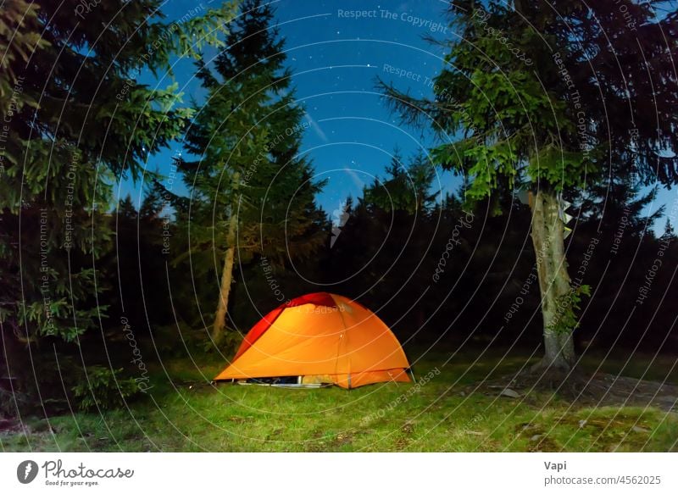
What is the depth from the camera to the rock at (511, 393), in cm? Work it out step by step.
Edges: (500, 391), (520, 396)
True span across the view ≈ 20.0 cm
Apparent span = √((520 - 500)² + (396 - 391)²) = 21 px
Focal length ≈ 530 px
Depth = focal length × true span / apparent span = 530 × 20.0 / 21 = 504.8 cm
